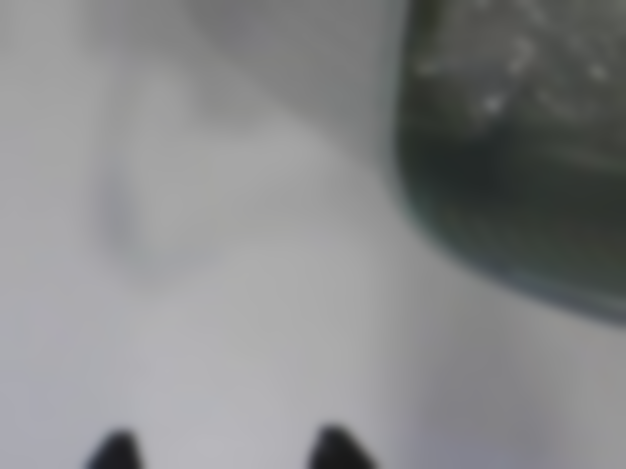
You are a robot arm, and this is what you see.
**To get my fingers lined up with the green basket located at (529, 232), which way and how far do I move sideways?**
right by 10.6 centimeters

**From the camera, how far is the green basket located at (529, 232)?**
25.2 centimeters

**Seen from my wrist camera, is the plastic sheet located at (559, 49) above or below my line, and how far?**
up by 4.7 centimeters

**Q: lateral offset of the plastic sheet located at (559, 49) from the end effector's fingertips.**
right by 10.5 centimeters

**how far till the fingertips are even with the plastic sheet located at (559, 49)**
13.4 centimeters

